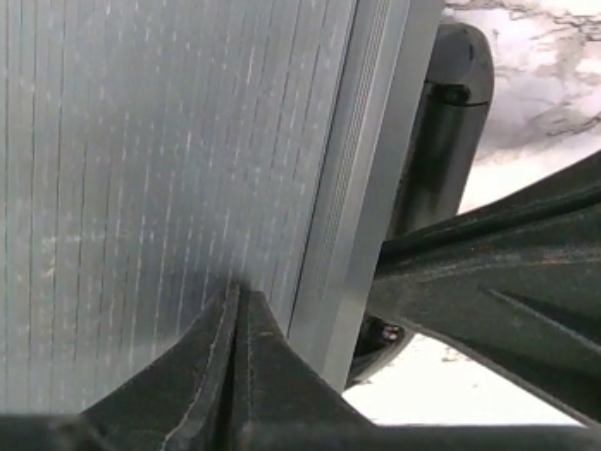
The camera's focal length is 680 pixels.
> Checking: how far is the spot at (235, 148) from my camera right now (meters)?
0.134 meters
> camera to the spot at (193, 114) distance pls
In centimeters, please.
12.9 centimeters
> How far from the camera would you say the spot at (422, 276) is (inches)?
7.1 inches
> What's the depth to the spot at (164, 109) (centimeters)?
12.8 centimeters
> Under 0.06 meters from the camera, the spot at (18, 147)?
nope
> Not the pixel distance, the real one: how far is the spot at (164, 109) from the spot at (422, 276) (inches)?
3.4 inches
